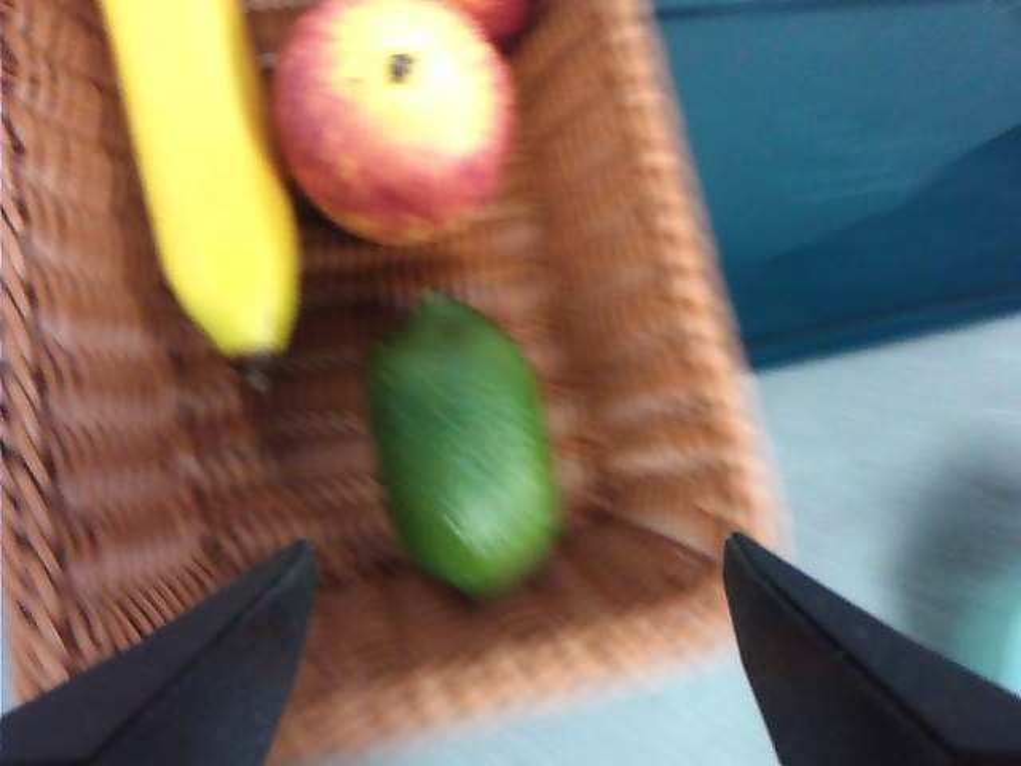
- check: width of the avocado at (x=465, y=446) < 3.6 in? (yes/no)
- yes
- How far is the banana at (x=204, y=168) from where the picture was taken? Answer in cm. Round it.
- 21 cm
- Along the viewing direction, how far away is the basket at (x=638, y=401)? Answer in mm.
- 239 mm
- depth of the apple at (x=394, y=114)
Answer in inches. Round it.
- 8 in
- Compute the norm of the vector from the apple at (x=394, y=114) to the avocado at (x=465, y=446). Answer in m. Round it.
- 0.09 m
